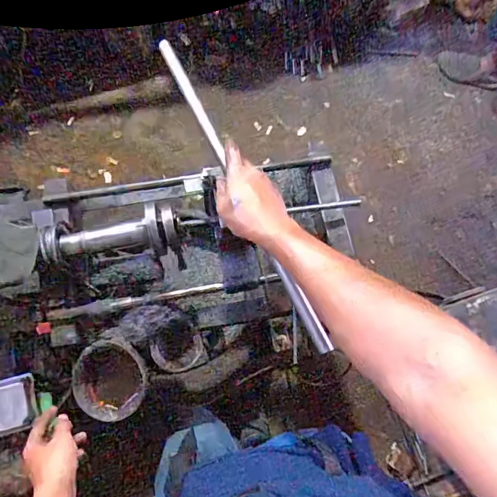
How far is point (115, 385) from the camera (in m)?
0.668
